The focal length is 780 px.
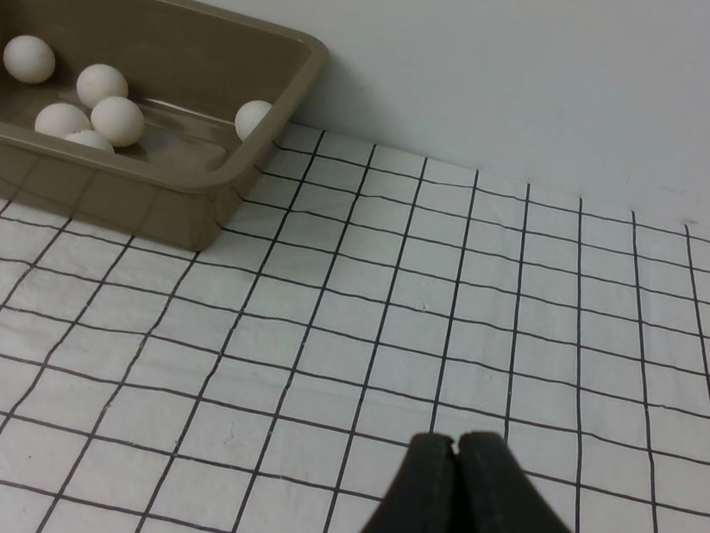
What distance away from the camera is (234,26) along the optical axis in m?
0.663

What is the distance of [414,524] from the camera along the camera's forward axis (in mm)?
87

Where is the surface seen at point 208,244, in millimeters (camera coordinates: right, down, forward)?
(-107, -16, 591)

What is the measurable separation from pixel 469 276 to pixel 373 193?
0.118 meters

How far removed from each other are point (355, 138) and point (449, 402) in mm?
300

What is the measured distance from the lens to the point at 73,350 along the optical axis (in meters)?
0.512

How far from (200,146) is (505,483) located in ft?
2.036

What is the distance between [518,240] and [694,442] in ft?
0.703

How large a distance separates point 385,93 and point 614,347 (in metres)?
0.293

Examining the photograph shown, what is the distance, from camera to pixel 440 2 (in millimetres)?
617

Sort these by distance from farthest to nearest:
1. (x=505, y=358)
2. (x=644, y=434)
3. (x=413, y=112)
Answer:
1. (x=413, y=112)
2. (x=505, y=358)
3. (x=644, y=434)

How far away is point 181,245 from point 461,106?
261 millimetres

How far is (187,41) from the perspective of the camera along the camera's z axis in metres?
0.683

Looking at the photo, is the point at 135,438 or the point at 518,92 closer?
the point at 135,438

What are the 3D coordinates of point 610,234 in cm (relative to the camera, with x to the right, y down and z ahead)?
(21.9, -2.8, 65.6)

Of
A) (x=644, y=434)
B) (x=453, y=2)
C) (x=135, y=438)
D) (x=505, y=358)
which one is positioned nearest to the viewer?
(x=135, y=438)

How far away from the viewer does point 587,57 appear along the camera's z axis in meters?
0.609

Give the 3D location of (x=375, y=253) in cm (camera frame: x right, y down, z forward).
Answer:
(1.6, -1.0, 60.7)

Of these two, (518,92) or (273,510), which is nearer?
(273,510)

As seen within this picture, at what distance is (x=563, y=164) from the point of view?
0.676m

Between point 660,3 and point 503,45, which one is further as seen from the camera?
point 503,45

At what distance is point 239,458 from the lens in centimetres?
46.4

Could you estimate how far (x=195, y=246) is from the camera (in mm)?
584
